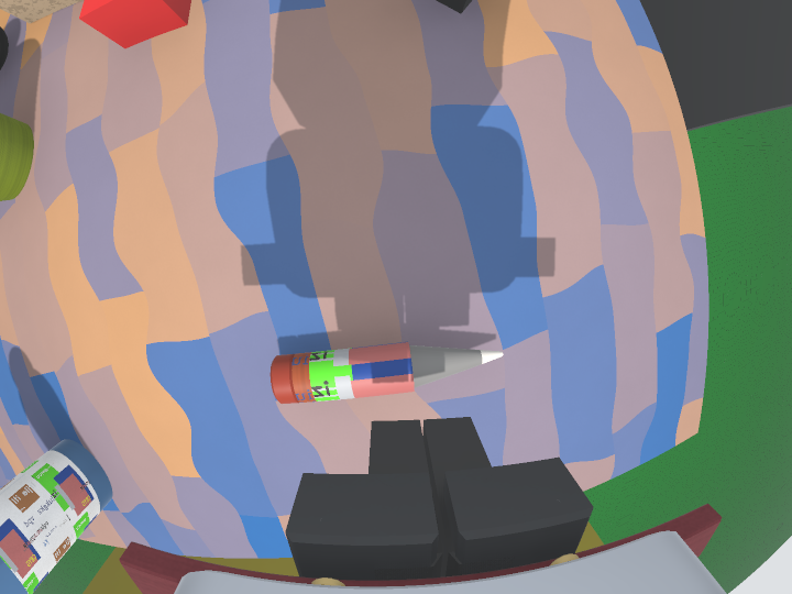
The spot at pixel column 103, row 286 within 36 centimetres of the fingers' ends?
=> Yep
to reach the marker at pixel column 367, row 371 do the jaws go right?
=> Nope
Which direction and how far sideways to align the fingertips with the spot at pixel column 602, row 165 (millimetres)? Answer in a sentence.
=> The left/right gap between the gripper fingers and the spot at pixel column 602, row 165 measures 83 millimetres right.
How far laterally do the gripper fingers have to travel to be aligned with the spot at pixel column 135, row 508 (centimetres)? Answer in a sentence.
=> The left-right offset of the spot at pixel column 135, row 508 with respect to the end effector is 16.2 centimetres left.
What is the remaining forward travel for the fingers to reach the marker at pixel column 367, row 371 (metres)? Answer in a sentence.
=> The fingertips would come level with the marker at pixel column 367, row 371 after a forward move of 0.035 metres.
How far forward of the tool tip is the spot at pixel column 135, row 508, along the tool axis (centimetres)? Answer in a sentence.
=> The approach-axis offset between the TCP and the spot at pixel column 135, row 508 is 4.8 centimetres.
